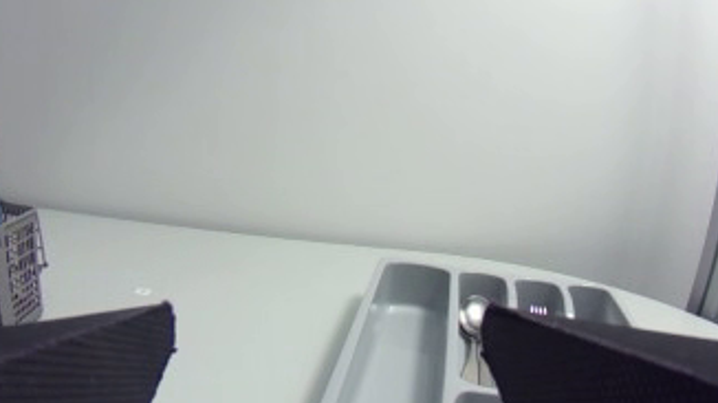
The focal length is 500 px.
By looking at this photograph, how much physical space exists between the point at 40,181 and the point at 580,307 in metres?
0.903

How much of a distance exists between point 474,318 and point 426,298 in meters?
0.071

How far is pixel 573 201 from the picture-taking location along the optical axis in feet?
2.683

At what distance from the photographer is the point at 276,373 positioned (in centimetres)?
42.4

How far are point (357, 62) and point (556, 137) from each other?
0.352 metres

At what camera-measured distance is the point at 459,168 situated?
804 millimetres

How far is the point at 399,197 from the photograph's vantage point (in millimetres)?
814

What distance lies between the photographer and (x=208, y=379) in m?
0.398

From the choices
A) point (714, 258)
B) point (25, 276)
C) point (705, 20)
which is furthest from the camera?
point (705, 20)

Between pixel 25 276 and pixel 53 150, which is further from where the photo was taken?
pixel 53 150

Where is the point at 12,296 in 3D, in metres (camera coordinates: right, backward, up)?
(-0.316, -0.375, -0.090)

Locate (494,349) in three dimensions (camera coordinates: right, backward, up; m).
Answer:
(0.028, -0.098, -0.030)

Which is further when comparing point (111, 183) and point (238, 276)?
point (111, 183)

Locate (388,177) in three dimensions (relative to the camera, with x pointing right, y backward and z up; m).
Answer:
(0.048, -0.806, 0.039)

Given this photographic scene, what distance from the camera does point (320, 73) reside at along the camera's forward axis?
0.766 meters

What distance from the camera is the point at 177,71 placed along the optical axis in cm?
75.9

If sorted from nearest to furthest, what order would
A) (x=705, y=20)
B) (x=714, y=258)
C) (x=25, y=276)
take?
(x=25, y=276)
(x=714, y=258)
(x=705, y=20)

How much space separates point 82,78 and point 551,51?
799 millimetres

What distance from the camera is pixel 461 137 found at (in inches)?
31.20

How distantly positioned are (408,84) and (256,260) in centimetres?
35.7

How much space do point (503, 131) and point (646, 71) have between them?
29.9 centimetres

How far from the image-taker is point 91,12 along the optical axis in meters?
0.729
